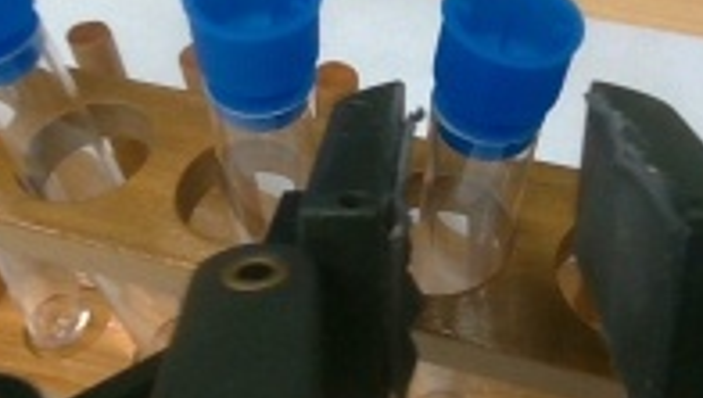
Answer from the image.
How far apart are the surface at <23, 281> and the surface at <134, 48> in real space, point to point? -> 127 millimetres
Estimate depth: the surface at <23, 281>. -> 180 millimetres
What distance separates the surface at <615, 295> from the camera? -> 83 millimetres
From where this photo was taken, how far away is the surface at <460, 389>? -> 176 millimetres
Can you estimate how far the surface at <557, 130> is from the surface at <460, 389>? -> 100 millimetres
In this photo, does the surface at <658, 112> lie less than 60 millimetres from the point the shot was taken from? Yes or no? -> No
